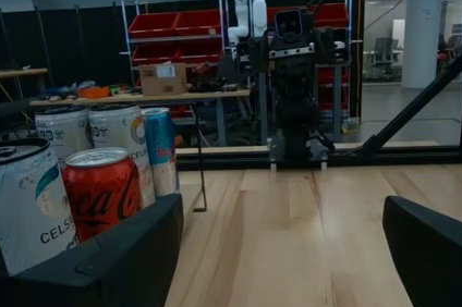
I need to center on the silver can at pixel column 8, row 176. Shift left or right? Left
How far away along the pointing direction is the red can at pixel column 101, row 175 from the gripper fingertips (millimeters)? 175 mm
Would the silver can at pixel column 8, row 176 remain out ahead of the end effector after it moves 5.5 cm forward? Yes
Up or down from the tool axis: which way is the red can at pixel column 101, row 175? Down
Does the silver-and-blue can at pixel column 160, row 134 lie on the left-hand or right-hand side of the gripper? Left
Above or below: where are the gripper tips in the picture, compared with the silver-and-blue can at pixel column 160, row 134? Below
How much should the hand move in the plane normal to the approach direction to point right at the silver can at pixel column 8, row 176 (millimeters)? Left: 160 mm; down: 28 mm
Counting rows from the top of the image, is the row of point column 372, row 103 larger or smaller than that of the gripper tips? Smaller
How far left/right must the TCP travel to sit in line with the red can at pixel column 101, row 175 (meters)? Left: 0.144 m
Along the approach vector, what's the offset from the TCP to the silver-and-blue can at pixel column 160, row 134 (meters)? 0.355 m
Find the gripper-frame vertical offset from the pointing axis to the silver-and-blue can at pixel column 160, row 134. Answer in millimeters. Down: 81 mm
